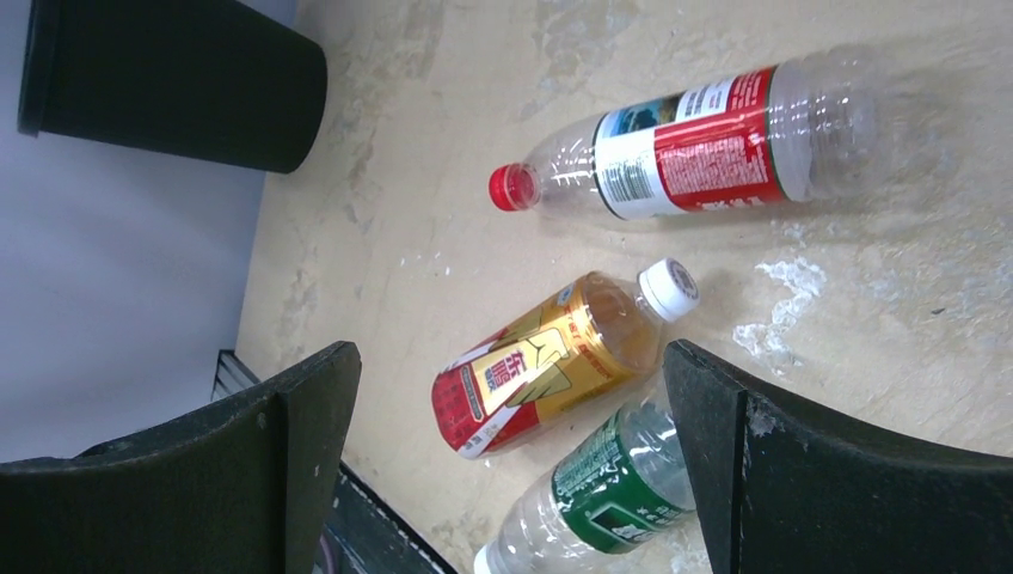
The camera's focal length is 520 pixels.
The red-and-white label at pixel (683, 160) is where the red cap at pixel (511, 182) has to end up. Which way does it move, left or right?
right
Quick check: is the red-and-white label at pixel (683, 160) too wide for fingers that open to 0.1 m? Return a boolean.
false
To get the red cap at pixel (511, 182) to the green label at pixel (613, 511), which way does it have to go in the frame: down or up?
down
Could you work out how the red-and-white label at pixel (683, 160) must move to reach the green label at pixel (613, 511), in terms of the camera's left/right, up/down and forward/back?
0.031 m left / 0.169 m down / 0.009 m forward
